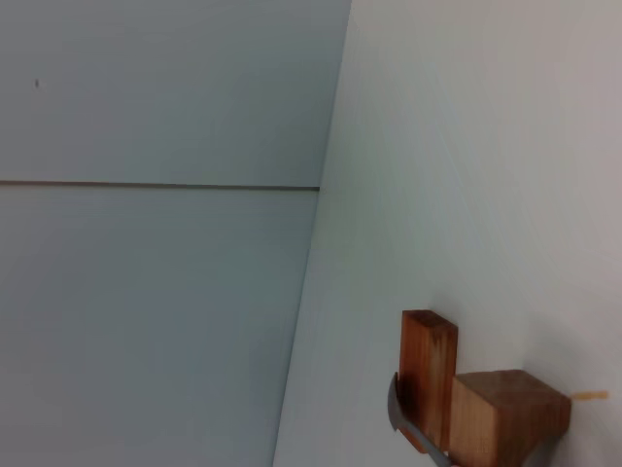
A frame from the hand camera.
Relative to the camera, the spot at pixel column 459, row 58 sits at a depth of 28.2 cm.
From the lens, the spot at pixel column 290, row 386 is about 61.8 cm away.
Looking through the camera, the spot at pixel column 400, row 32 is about 35.1 cm away.
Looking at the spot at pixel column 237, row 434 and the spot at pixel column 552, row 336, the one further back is the spot at pixel column 237, row 434.
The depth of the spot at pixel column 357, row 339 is 41.7 cm.
